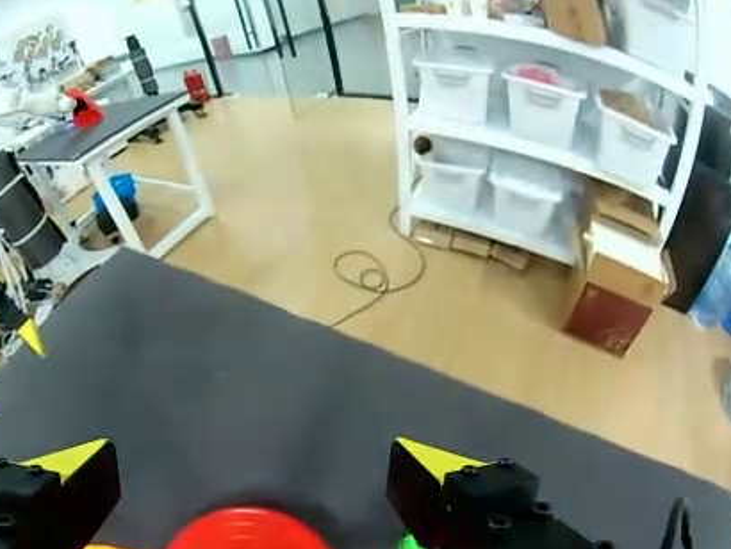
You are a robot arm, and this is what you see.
the surface at [220, 498] to the surface at [229, 412] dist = 102 mm.
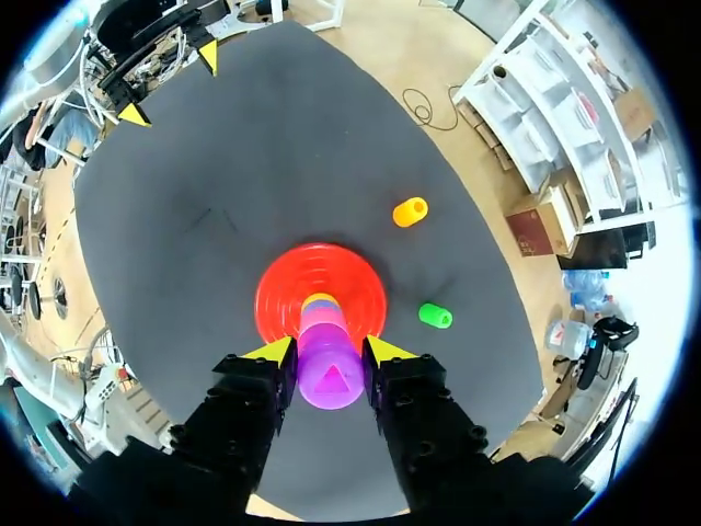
the purple cylinder at [331, 372] to the surface at [322, 244] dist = 191 mm.
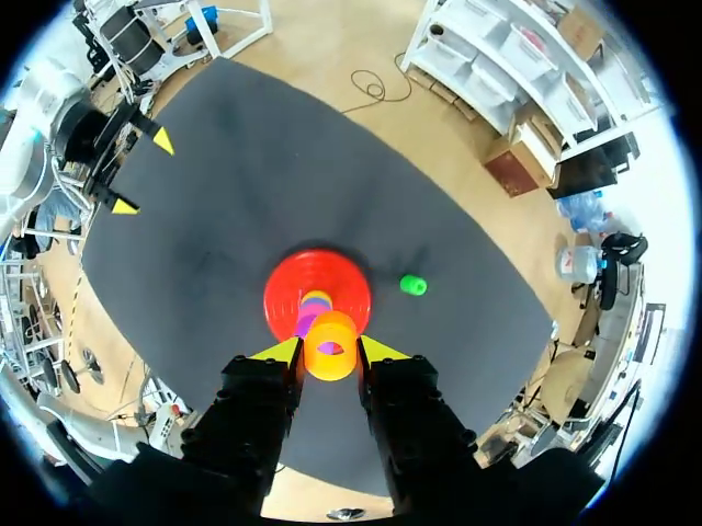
the surface at [455, 185] to the surface at [378, 237] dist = 1072 mm.
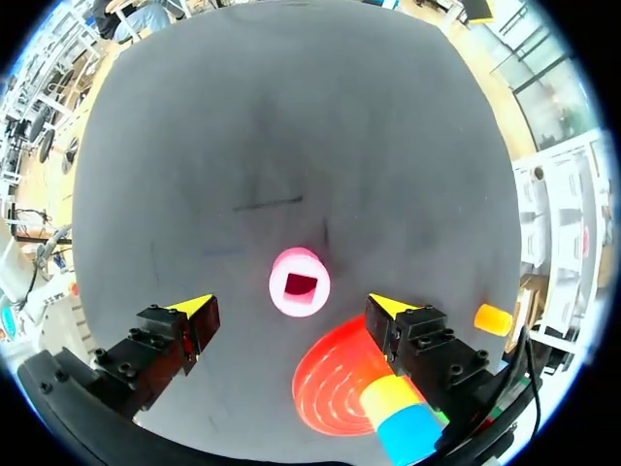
the surface at [388, 63] to the pink cylinder at [299, 282] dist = 249 mm.
